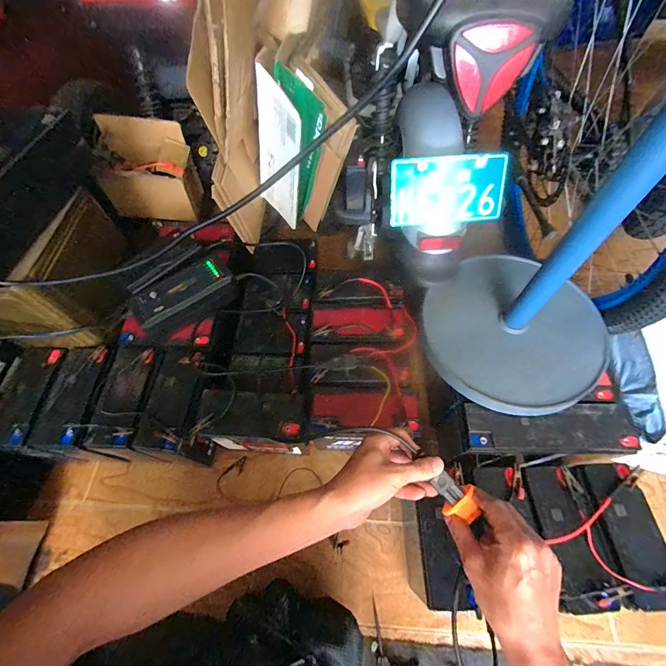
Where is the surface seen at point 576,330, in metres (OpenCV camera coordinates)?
(0.396, -0.004, 0.545)

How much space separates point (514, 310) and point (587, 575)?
1.173ft

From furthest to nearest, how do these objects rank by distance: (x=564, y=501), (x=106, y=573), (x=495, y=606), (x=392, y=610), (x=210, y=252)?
1. (x=210, y=252)
2. (x=392, y=610)
3. (x=564, y=501)
4. (x=495, y=606)
5. (x=106, y=573)

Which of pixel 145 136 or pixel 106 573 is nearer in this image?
pixel 106 573

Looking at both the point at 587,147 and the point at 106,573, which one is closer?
the point at 106,573

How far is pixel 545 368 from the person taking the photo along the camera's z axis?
532mm

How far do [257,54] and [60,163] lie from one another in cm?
36.8

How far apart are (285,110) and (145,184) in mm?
378

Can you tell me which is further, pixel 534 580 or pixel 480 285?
pixel 480 285

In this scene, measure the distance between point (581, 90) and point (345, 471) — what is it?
0.723m

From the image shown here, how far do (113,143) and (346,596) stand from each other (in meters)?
0.979

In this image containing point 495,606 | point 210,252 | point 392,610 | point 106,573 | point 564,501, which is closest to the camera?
point 106,573

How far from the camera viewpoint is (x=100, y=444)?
535mm

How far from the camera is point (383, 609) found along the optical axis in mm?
548

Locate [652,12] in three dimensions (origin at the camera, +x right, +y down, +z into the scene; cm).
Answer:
(45.5, -45.8, 47.7)

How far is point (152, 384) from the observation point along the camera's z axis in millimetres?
586

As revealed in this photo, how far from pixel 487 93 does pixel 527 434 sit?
0.458 m

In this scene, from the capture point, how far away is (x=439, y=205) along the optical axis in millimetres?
491

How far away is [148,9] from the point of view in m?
0.610

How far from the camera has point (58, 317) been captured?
552 millimetres

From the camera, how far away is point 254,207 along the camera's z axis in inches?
27.44

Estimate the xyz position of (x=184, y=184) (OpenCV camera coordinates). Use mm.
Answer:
(-335, -334, 751)

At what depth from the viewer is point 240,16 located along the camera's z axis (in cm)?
43.6
